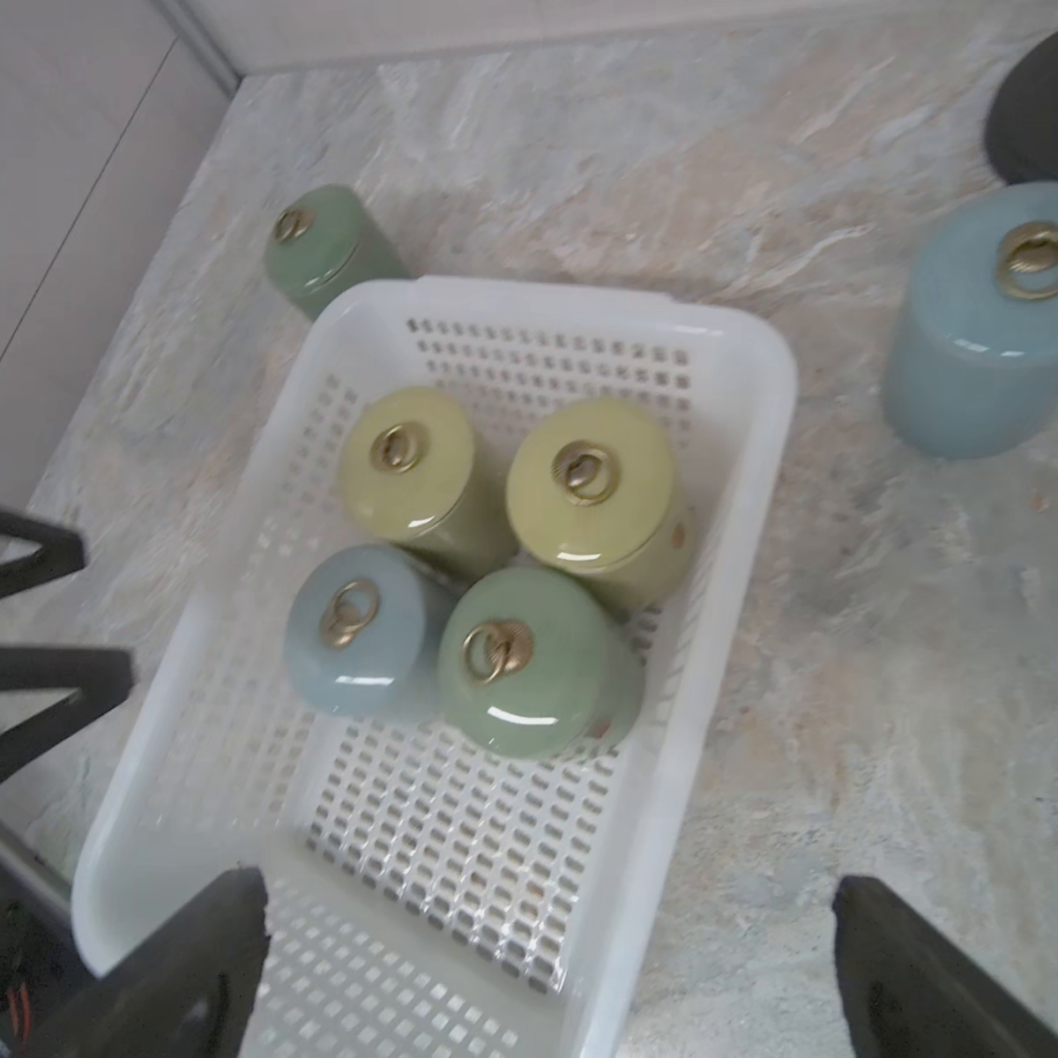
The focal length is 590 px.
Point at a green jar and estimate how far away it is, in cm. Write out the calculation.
Pixel: (421, 479)
Edges: (370, 532), (487, 448)
Span in the image = √((487 - 370)² + (532 - 448)²) = 144 px
Real span ≈ 7.3 cm
Depth = focal length · real span / span in the image = 590 · 7.3 / 144 = 29.9 cm
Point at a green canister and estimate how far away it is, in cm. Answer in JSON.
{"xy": [539, 670], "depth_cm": 25.1}
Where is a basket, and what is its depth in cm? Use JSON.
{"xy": [462, 872], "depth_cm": 33.6}
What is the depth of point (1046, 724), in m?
0.267
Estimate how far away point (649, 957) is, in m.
0.294
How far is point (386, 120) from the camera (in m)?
0.571
